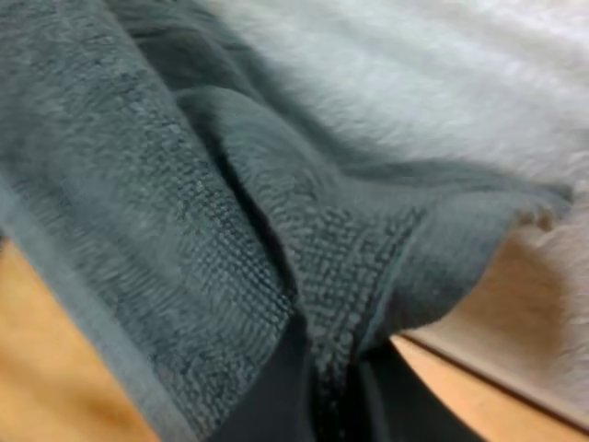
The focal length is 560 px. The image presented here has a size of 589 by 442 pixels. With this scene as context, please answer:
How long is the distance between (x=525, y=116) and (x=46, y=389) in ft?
1.201

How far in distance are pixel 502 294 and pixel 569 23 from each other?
0.484 ft

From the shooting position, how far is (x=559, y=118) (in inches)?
10.84

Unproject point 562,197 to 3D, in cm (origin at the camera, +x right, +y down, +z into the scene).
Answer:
(11.5, -1.4, 24.8)

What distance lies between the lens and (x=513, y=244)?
1.007 feet

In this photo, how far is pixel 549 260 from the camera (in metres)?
0.304

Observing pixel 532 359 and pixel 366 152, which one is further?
pixel 532 359

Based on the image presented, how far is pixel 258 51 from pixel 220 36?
0.062 feet

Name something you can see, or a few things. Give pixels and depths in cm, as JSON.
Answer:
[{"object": "table", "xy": [55, 368], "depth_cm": 40.4}]

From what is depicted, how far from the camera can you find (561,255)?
0.302 metres

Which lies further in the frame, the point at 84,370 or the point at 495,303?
the point at 84,370

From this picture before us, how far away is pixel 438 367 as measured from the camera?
1.054 feet

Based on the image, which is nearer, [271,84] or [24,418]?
[271,84]

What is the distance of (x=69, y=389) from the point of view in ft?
1.317

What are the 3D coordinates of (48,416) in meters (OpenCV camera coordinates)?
(-0.183, 0.135, 0.408)

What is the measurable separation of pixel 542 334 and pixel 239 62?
214 millimetres

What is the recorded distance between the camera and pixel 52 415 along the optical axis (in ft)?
1.336

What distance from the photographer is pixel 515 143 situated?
22.1 cm
